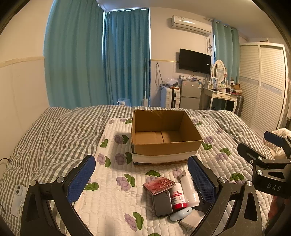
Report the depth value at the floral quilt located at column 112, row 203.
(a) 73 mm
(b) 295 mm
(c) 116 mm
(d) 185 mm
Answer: d
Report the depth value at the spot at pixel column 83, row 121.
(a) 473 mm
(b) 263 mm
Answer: a
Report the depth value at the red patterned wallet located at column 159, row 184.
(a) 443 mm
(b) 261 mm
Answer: b
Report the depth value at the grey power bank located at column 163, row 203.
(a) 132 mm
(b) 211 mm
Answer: b
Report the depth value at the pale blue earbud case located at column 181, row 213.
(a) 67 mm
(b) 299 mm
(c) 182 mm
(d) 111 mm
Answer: c
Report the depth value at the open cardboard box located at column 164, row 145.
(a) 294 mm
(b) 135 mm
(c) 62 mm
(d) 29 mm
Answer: a
